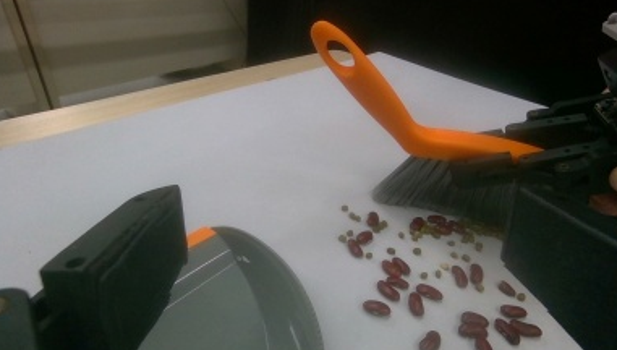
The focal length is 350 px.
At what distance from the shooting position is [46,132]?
36.4cm

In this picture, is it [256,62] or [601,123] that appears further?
[256,62]

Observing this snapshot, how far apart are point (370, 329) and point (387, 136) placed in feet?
0.804

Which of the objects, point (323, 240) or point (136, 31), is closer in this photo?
point (323, 240)

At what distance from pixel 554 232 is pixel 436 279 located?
0.175 m

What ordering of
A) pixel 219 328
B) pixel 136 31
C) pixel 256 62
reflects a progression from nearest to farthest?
pixel 219 328 → pixel 136 31 → pixel 256 62

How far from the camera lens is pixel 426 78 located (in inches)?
23.19

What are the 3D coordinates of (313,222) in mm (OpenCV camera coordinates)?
(4, 37, 269)

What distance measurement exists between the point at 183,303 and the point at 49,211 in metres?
0.134

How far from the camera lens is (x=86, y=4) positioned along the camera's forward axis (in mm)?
1221

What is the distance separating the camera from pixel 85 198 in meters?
0.264

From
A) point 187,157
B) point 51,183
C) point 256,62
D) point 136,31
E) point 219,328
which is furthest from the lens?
point 256,62

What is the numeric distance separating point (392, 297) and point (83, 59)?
4.839ft

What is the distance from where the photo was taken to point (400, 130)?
24.6cm

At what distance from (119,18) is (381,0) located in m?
0.965

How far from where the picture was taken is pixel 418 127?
9.74 inches

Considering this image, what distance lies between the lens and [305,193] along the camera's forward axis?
0.298 m

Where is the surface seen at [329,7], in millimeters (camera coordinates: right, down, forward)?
(83, -656, 1374)

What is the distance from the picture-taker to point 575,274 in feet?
0.228

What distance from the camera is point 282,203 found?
0.934ft

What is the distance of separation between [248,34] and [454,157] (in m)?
1.512

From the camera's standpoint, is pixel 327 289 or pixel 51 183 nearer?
pixel 327 289

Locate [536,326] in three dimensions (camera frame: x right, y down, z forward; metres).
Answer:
(0.140, 0.093, 0.212)
